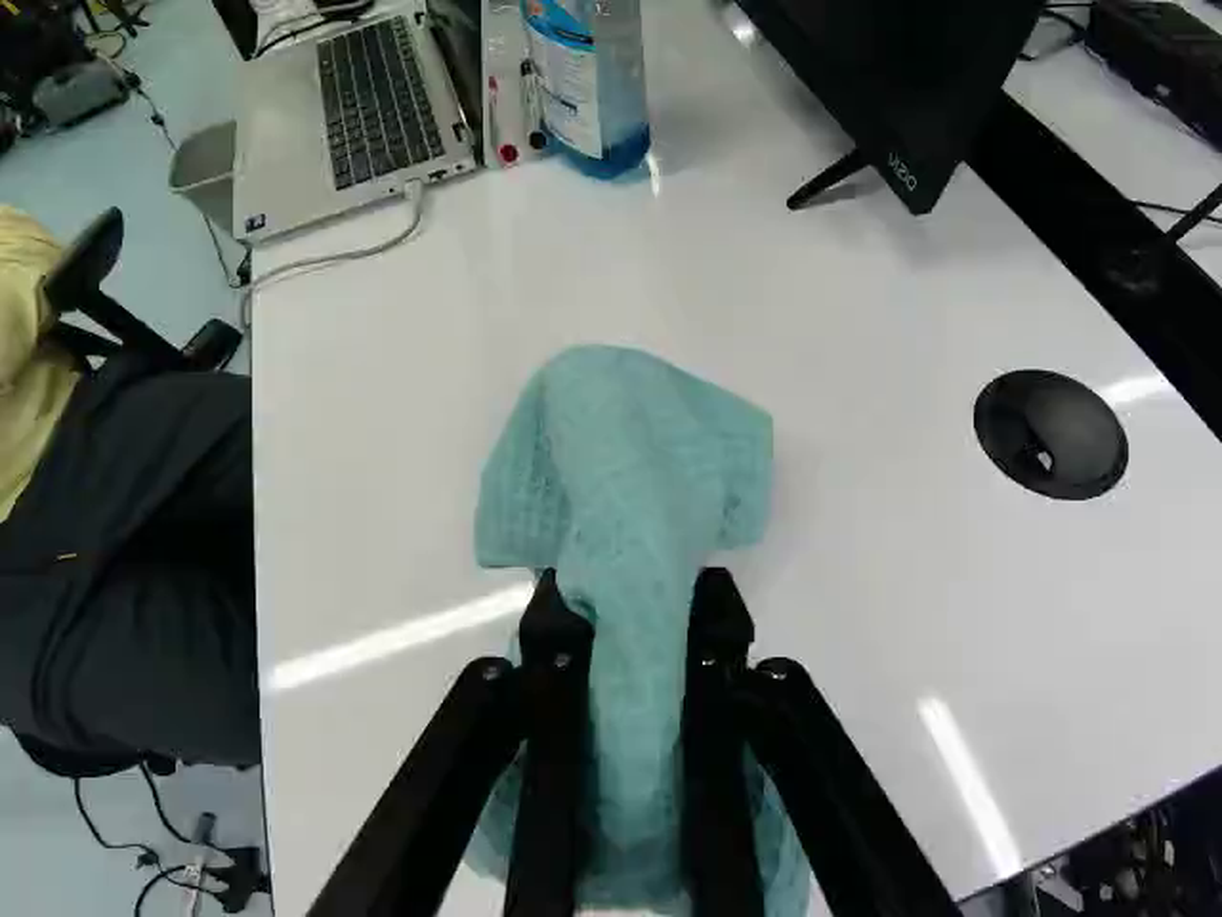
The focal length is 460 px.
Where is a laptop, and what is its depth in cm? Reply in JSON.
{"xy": [373, 102], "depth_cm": 44.8}
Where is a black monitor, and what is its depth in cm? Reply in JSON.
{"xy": [898, 86], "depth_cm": 28.1}
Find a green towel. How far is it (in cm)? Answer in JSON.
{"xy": [642, 449], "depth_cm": 13.5}
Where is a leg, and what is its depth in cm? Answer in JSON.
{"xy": [136, 574], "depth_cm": 49.2}
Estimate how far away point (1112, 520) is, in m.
0.258
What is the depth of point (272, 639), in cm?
27.0
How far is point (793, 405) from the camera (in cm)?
30.1
